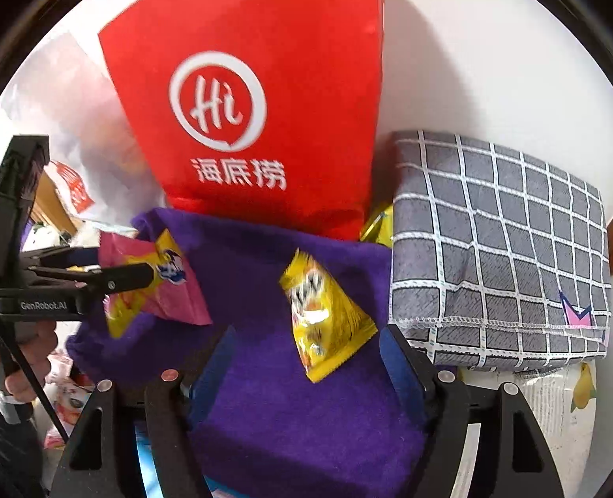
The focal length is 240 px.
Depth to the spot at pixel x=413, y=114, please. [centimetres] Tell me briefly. Its depth is about 21 centimetres.
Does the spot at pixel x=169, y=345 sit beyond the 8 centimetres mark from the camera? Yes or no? Yes.
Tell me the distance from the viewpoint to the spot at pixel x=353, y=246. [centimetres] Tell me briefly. Around 20 centimetres.
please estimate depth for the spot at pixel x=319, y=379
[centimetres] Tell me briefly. Approximately 16 centimetres.
